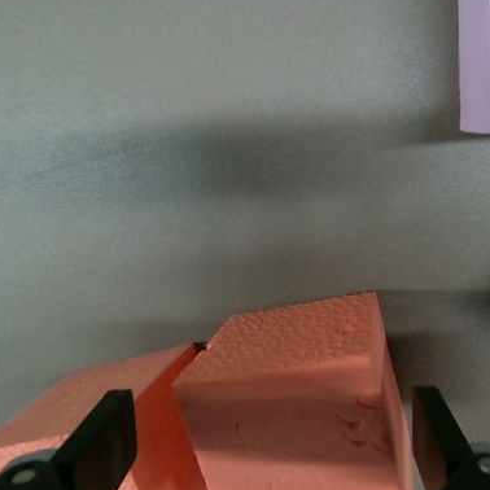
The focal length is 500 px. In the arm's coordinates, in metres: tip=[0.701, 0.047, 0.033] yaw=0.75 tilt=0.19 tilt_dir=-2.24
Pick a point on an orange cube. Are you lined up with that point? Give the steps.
Orange cube: pixel (285, 421)
Going straight down, the gripper lands at: (274, 397)
Offset right in the image ≈ 0.009 m
Offset up in the image ≈ 0.004 m
Image right, in the arm's axes = (cos(yaw), sin(yaw)) = (cos(0.75), sin(0.75)) = (0.732, 0.682)
Image up, in the arm's axes = (-sin(yaw), cos(yaw)) = (-0.682, 0.732)
Move = offset right · image right + offset up · image up = 0.009 · (0.732, 0.682) + 0.004 · (-0.682, 0.732) = (0.004, 0.009) m
New position = tip + move = (0.701, 0.047) + (0.004, 0.009) = (0.705, 0.056) m
Distance to move = √(0.004² + 0.009²) = 0.010 m
Lined up (within 0.02 m)? 0.010 < 0.02, so yes
